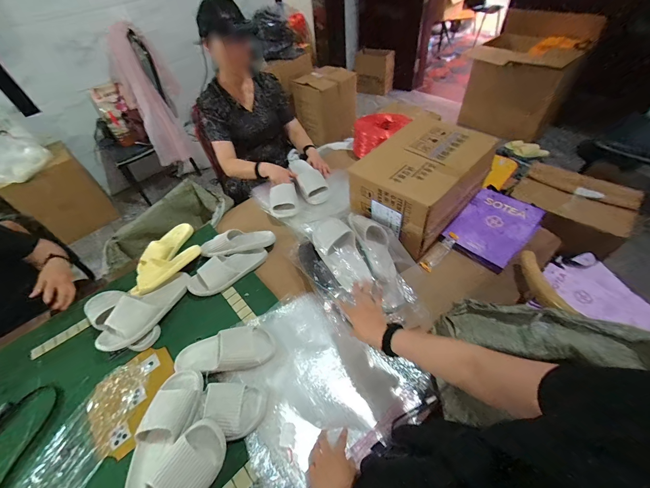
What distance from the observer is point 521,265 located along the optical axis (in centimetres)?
77.4

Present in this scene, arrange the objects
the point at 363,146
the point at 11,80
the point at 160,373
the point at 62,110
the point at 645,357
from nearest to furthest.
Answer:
the point at 645,357 < the point at 160,373 < the point at 363,146 < the point at 11,80 < the point at 62,110

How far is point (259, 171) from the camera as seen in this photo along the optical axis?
1.088 metres

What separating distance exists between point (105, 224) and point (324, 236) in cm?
197.2

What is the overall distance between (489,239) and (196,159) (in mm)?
2066

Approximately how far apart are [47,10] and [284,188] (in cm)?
179.2

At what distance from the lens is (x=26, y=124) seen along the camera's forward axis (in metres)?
1.595

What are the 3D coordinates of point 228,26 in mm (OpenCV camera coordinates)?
(-319, -720, 910)

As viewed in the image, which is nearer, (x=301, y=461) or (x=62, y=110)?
(x=301, y=461)

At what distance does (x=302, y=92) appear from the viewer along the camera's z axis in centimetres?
196.8

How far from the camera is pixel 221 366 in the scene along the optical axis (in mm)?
680

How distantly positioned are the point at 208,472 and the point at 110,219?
2092 mm

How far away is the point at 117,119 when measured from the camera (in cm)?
174.9

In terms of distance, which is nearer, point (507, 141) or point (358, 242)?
point (358, 242)

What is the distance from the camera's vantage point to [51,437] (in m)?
0.638

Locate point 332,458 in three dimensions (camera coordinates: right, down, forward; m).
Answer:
(0.014, 0.406, 0.523)

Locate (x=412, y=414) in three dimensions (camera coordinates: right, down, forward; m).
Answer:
(0.193, 0.375, 0.608)

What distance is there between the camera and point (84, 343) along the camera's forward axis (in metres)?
0.783

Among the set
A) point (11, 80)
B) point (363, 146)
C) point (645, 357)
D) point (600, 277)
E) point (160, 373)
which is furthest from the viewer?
point (11, 80)

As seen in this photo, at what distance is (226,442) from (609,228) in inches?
69.16

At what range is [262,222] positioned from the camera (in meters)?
1.024

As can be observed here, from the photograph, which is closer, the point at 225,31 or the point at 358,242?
the point at 358,242

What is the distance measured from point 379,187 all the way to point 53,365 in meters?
1.017
